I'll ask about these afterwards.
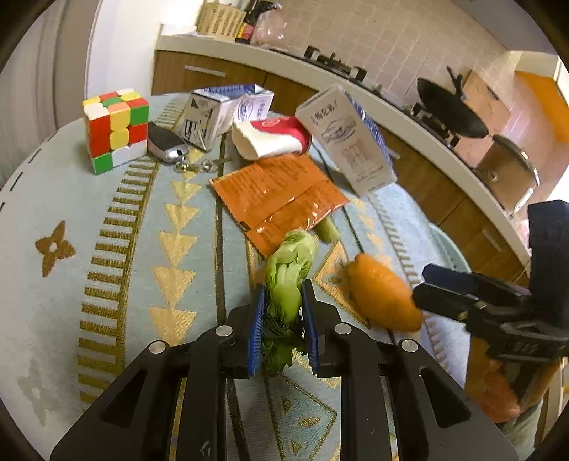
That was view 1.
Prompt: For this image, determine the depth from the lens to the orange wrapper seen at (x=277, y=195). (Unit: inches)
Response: 7.1

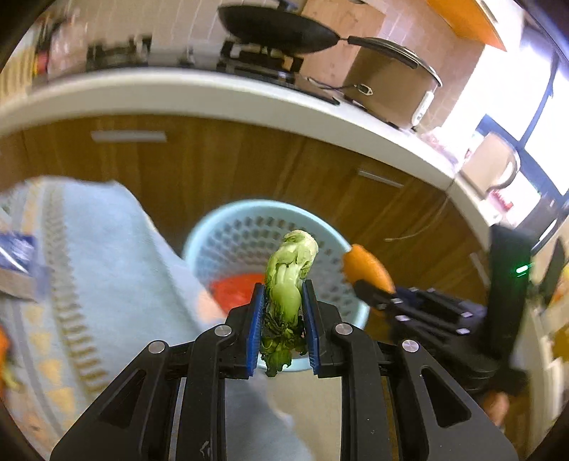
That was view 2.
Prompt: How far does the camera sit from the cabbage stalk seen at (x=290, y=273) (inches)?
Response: 4.7

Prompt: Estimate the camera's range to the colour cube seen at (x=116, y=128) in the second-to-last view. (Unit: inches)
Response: 4.7

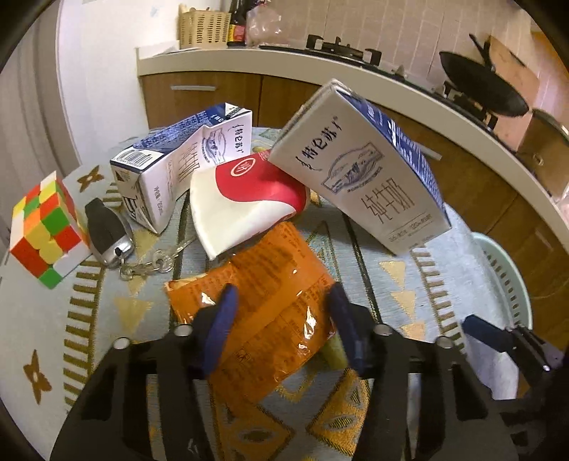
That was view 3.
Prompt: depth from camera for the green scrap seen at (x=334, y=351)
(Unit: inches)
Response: 4.1

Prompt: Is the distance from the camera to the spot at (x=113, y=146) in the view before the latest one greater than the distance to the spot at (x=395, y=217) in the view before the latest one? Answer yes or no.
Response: no

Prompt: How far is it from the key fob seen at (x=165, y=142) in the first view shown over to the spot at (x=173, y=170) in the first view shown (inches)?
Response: 1.3

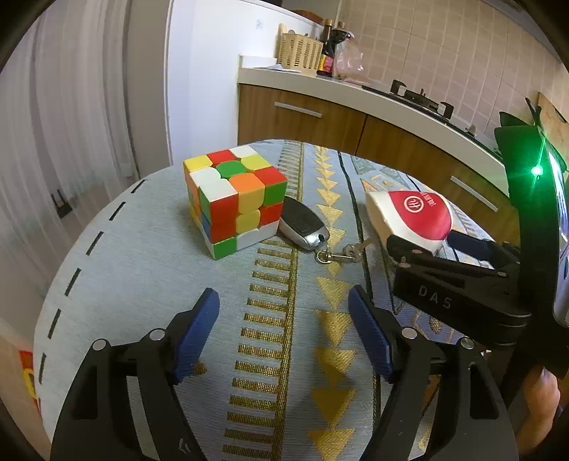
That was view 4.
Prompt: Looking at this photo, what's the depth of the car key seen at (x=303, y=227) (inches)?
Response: 6.8

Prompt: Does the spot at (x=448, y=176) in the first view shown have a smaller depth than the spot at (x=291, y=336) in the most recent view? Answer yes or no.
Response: no

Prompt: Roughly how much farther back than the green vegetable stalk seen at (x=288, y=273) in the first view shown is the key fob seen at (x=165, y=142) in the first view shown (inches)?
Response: 2.0

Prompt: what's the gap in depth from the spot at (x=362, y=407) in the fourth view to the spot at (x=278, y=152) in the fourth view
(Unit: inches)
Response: 7.2

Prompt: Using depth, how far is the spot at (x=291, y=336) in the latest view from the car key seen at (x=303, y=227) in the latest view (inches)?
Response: 3.3

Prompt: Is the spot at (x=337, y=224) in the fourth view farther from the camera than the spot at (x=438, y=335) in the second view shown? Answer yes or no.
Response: yes

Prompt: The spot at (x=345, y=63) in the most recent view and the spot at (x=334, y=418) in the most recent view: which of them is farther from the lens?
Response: spot at (x=345, y=63) in the most recent view

